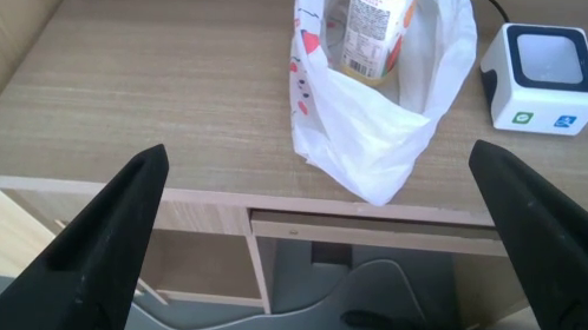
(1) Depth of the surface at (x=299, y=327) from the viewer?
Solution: 95.6 centimeters
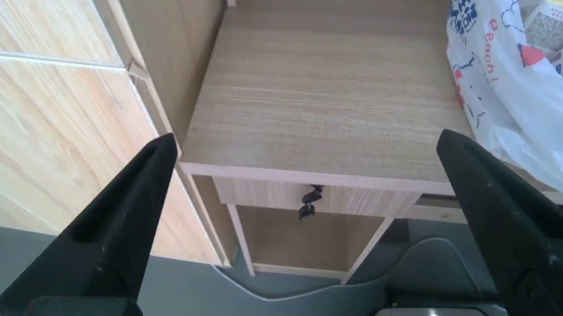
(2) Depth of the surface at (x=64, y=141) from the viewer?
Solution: 46.4 centimeters
